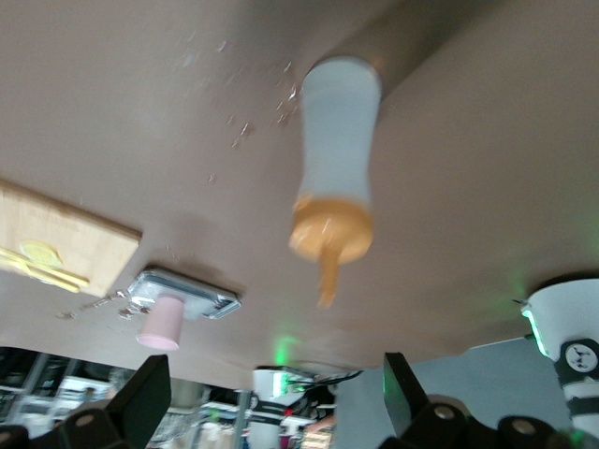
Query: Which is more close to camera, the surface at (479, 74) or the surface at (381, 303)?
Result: The surface at (479, 74).
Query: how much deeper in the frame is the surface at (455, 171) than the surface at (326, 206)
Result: Around 7.1 in.
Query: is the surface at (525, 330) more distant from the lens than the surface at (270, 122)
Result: Yes.
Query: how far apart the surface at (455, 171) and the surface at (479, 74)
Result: Around 4.7 in.
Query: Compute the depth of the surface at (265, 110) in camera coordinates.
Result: Around 13.9 in.
